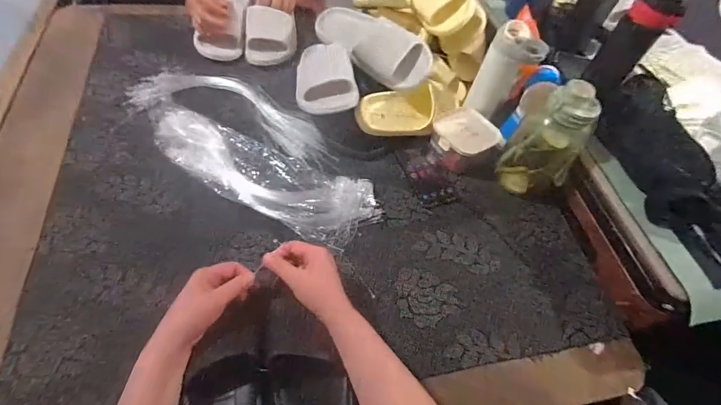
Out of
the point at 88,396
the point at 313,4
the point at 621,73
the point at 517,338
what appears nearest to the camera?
the point at 88,396

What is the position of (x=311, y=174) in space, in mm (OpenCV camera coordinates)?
(-88, -51, 665)

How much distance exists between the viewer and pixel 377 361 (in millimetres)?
442

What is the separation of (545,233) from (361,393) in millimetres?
435

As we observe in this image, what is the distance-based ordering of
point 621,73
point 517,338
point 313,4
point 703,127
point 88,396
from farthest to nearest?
point 313,4
point 703,127
point 621,73
point 517,338
point 88,396

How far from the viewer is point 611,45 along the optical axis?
0.615 metres

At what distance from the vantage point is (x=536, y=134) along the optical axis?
62.3 centimetres

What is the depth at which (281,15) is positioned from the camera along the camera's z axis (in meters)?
0.813

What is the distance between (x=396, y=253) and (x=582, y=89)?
0.374 meters

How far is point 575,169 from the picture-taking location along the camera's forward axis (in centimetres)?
66.0

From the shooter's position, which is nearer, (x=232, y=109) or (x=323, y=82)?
(x=323, y=82)

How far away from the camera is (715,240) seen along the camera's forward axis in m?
0.575

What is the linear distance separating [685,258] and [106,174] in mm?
906

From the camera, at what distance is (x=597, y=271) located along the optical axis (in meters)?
0.614

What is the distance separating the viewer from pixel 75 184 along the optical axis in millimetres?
593

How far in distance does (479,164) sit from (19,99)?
0.870 m

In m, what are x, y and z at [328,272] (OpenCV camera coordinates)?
(-0.041, 0.090, 0.476)

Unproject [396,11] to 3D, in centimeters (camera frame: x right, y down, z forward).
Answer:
(8.0, -42.7, 82.9)

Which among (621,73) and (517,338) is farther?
(621,73)

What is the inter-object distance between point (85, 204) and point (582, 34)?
972 mm

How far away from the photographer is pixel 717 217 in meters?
0.582

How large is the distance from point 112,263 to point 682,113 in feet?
3.395
